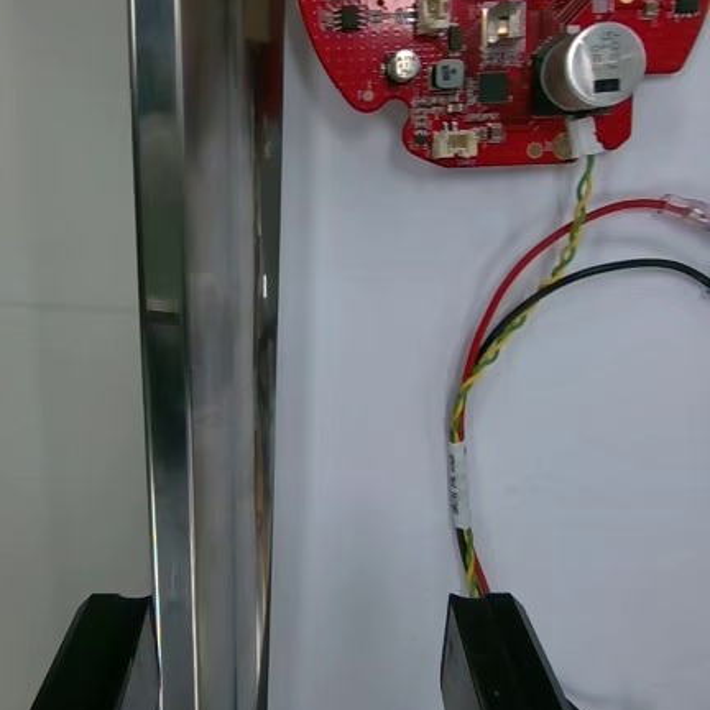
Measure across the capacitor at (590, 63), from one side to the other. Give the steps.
Real span ≈ 1.6 cm
Edges: (581, 32), (605, 107)
Span in the image = √((605 − 581)² + (107 − 32)²) = 79 px
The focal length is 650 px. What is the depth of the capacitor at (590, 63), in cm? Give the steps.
Distance = focal length × real span ÷ span in the image = 650 × 1.6 ÷ 79 = 13.2 cm
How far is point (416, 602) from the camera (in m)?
0.179
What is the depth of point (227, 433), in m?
0.162
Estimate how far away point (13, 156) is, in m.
0.176
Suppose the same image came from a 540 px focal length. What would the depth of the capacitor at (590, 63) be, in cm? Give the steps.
Distance = focal length × real span ÷ span in the image = 540 × 1.6 ÷ 79 = 10.9 cm
